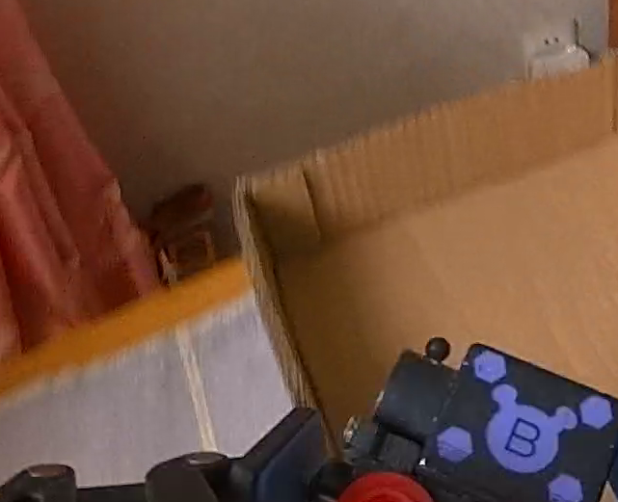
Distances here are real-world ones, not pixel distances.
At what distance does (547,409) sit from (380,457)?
0.108 feet

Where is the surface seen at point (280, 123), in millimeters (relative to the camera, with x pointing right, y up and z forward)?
(-43, 176, 992)

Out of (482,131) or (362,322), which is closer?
(362,322)

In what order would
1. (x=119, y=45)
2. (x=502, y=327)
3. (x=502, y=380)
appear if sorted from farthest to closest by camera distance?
(x=119, y=45) → (x=502, y=327) → (x=502, y=380)

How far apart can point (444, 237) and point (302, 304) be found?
0.297 ft

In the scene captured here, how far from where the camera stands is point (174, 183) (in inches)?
40.00

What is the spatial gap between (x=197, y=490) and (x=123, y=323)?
0.35m

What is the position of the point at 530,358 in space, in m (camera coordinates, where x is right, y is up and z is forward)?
(0.104, -0.052, 0.325)

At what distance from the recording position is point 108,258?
0.78 m

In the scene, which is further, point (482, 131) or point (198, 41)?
point (198, 41)

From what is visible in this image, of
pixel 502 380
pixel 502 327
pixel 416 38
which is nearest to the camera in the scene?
pixel 502 380

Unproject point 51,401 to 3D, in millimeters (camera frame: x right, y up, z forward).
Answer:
(-155, -86, 399)

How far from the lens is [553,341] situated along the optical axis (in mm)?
330

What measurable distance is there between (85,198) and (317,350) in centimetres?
47.0

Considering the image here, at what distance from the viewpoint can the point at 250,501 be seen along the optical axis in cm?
10.8

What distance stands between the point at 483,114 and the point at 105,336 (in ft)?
0.86

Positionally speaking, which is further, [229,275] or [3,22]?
[3,22]

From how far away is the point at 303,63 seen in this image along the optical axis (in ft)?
3.09

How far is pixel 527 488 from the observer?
121mm

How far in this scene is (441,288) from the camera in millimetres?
377

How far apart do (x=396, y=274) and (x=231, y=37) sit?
0.60 m

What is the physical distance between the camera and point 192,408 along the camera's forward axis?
37.1 centimetres

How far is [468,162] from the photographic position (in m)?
0.41
